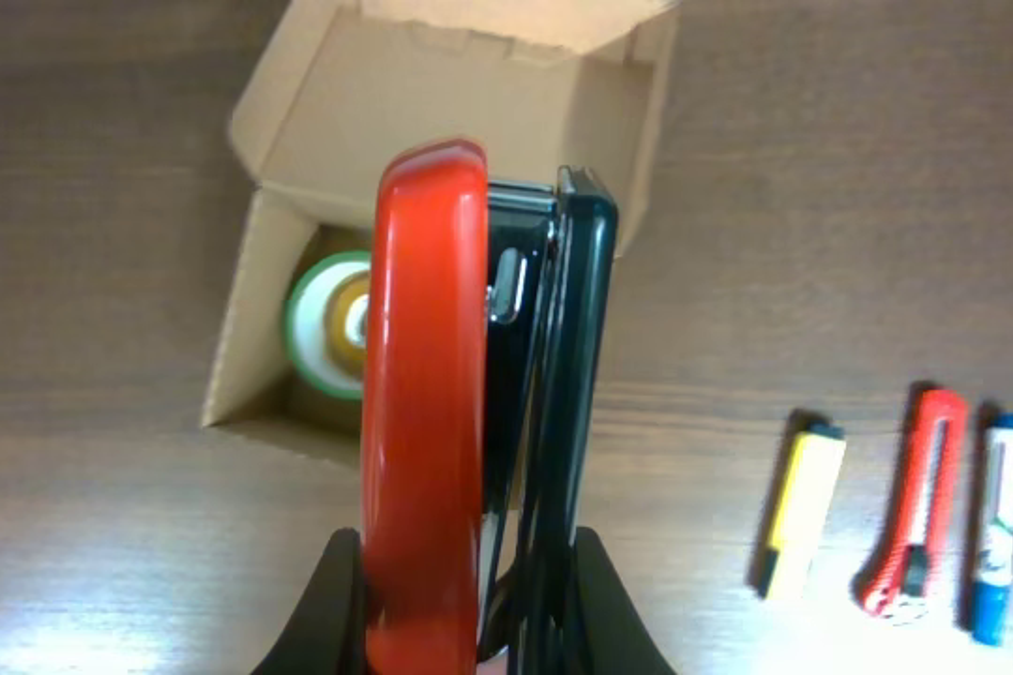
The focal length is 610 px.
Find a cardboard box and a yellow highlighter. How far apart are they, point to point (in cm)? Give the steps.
Cardboard box: at (370, 85), depth ≈ 34.5 cm
Yellow highlighter: at (816, 456), depth ≈ 37.2 cm
Offset in the image plane ≈ 34.6 cm
Depth offset = 37.2 − 34.5 = 2.7 cm
Distance = √(offset in the image plane² + depth offset²) = √(34.6² + 2.7²) = 34.7 cm
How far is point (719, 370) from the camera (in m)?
0.392
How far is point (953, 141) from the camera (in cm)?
37.8
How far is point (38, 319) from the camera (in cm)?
45.0
